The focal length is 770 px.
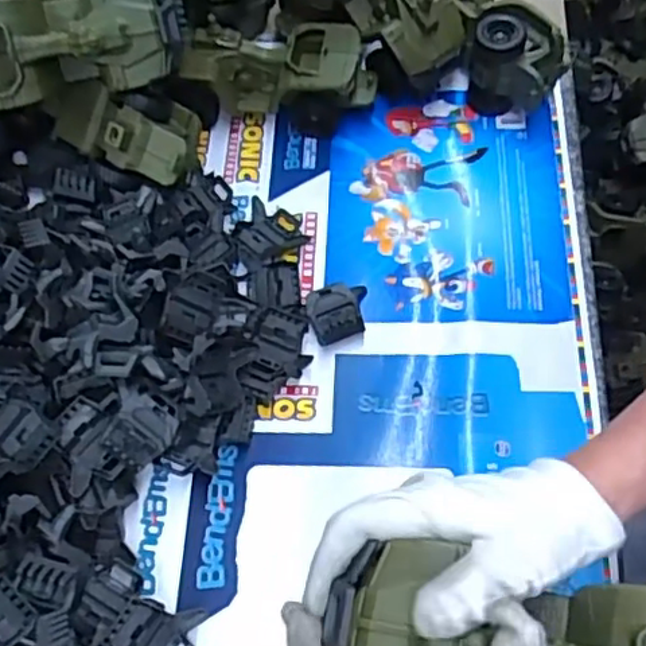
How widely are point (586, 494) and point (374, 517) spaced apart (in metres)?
0.101

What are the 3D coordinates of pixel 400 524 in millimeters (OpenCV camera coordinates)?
(35, 91, 340)

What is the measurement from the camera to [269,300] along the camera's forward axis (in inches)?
24.83

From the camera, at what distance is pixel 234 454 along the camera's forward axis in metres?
0.578

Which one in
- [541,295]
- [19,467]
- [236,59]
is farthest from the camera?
[236,59]

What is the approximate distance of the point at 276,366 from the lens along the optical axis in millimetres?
597

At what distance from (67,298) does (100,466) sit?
0.132 meters

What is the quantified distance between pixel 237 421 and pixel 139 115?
26.9cm

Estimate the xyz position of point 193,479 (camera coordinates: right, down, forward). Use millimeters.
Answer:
(-93, 115, 554)

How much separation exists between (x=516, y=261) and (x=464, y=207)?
0.068 meters

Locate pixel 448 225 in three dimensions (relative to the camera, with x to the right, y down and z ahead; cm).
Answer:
(11.0, -8.2, 67.0)

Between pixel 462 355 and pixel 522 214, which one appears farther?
pixel 522 214

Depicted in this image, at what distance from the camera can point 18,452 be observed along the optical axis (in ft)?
1.692

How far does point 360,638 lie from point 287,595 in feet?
0.742

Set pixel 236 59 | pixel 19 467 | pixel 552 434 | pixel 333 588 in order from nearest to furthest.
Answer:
pixel 333 588, pixel 19 467, pixel 552 434, pixel 236 59

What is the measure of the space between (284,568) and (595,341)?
0.981 ft

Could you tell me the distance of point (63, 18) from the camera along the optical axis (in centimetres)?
64.4

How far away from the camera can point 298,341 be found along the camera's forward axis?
60.0cm

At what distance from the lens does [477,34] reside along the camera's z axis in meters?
0.679

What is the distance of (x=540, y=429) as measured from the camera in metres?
0.573

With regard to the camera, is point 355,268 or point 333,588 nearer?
point 333,588

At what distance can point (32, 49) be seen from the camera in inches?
24.06

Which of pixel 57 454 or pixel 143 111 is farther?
pixel 143 111
